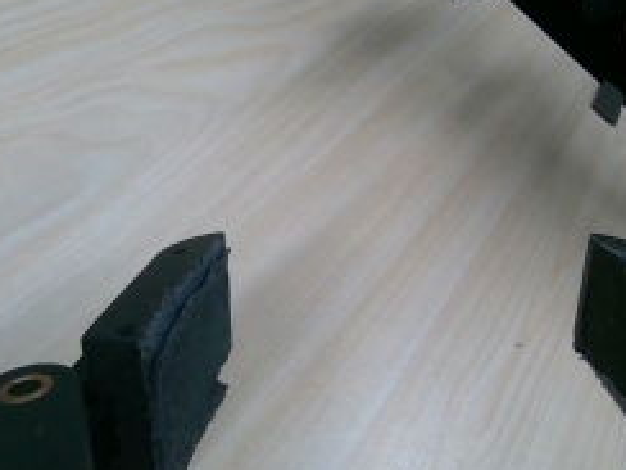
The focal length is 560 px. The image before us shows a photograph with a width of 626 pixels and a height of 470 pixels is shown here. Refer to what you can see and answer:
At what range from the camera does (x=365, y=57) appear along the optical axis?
11.38 inches

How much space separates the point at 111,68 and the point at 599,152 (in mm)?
286

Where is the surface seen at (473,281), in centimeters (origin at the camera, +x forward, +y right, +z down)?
(24.0, 7.1, 2.0)

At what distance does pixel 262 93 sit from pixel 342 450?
0.15 metres

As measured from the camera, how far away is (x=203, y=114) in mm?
227

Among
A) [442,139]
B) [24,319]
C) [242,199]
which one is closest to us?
[24,319]

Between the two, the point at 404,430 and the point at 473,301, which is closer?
the point at 404,430

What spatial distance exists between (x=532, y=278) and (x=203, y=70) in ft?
0.57

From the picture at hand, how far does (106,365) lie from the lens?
68 mm

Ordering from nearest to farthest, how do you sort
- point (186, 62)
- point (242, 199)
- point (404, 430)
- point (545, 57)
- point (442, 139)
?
1. point (404, 430)
2. point (242, 199)
3. point (186, 62)
4. point (442, 139)
5. point (545, 57)

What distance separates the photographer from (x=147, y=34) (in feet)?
0.78

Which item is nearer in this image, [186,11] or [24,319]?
[24,319]

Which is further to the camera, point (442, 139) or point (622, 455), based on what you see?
point (442, 139)

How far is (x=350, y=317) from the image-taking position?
20.5 cm

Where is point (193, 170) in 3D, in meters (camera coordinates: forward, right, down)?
(0.211, -0.044, -0.024)

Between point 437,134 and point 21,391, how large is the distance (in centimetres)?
24.6

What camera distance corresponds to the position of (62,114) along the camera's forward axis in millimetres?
202

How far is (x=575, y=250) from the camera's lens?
28.0 cm

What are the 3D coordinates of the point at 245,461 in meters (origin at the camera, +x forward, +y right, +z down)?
(0.166, -0.020, 0.067)

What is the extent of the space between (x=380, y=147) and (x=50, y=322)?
0.515 ft

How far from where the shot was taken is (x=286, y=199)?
0.727ft

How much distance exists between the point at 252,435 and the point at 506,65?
281mm

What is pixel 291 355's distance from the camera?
18.9 cm
